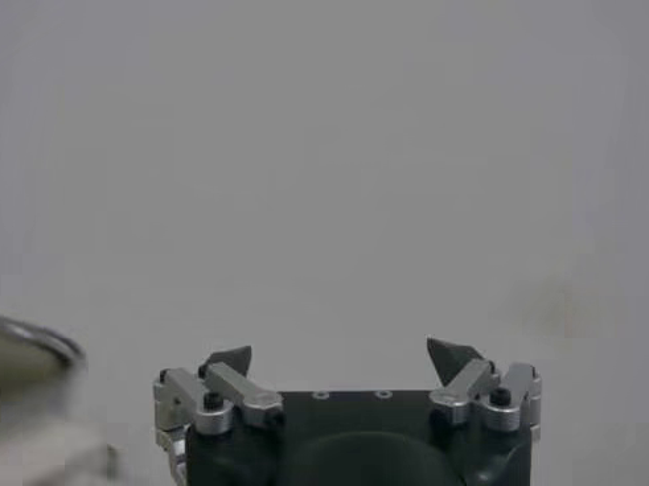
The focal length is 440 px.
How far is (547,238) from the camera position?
414 millimetres

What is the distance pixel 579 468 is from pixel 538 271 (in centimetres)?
22.0

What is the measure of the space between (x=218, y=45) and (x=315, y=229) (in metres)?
0.18

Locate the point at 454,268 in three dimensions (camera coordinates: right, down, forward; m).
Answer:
(0.124, 0.025, 0.419)

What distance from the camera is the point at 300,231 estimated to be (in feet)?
1.36

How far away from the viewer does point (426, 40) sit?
385 mm

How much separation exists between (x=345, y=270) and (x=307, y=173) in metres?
0.10

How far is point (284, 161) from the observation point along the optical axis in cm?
40.4

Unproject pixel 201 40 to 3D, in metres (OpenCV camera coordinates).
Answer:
(-0.109, -0.179, 0.387)

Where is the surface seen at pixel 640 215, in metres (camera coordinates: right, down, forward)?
(0.296, -0.025, 0.409)

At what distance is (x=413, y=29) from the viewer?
384mm

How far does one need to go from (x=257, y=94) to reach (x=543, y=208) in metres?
0.28

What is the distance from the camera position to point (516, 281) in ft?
1.38

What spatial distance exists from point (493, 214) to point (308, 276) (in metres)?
0.18

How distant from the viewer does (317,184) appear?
0.41 meters

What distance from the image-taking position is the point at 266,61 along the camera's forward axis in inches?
15.34

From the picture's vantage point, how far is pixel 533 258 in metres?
0.42

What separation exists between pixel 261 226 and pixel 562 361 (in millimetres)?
326
